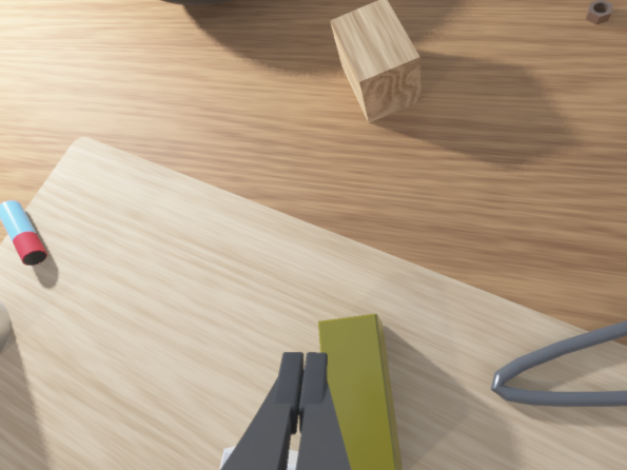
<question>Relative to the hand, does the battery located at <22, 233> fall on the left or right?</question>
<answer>left</answer>
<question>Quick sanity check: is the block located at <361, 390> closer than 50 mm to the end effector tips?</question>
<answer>no</answer>
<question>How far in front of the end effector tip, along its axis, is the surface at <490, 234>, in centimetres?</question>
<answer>approx. 11.8 cm</answer>
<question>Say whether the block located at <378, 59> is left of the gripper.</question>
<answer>no</answer>
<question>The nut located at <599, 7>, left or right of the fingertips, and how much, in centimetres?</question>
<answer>17.4 cm right</answer>
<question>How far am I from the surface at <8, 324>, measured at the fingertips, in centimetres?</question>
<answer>approx. 24.8 cm</answer>
